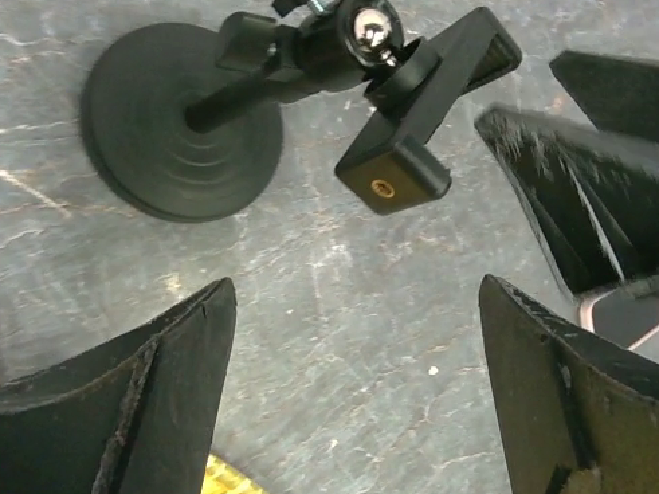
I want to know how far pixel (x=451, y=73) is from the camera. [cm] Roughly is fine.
In camera coordinates, pixel (x=451, y=73) has a depth of 16 centimetres.
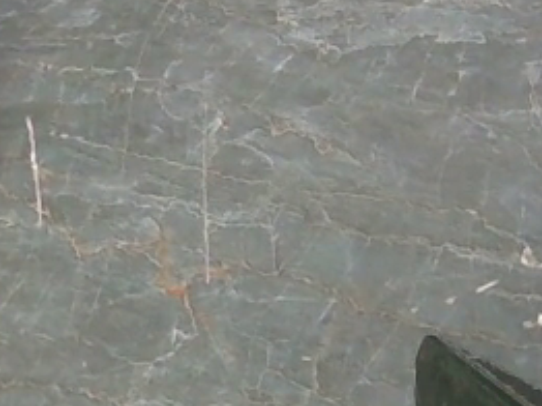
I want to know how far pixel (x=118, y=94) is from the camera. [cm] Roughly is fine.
In camera coordinates, pixel (x=118, y=94) has a depth of 39 centimetres.
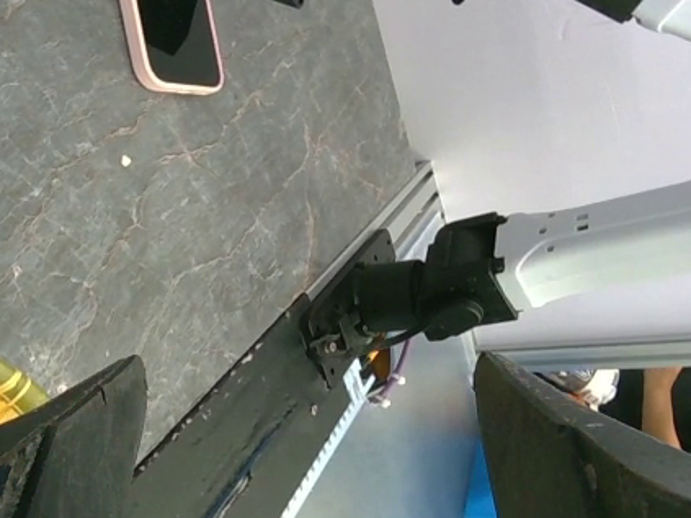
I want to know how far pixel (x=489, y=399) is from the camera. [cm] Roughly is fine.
In camera coordinates, pixel (x=489, y=399) has a depth of 13 centimetres.
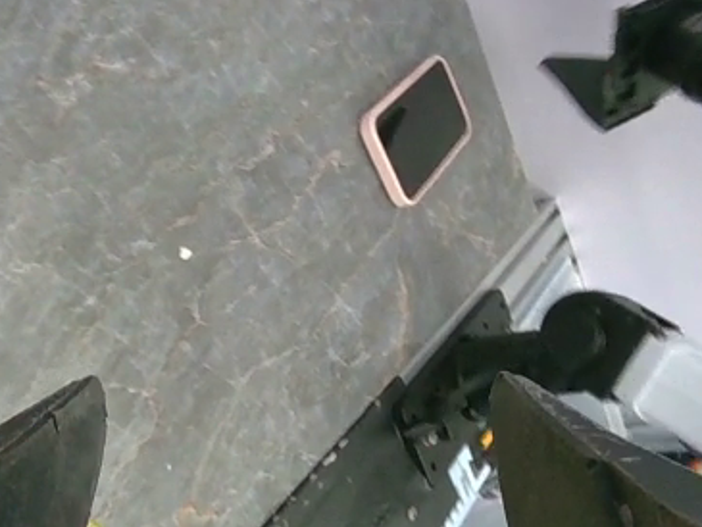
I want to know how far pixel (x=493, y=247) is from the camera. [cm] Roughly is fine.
In camera coordinates, pixel (x=493, y=247) has a depth of 70 centimetres.
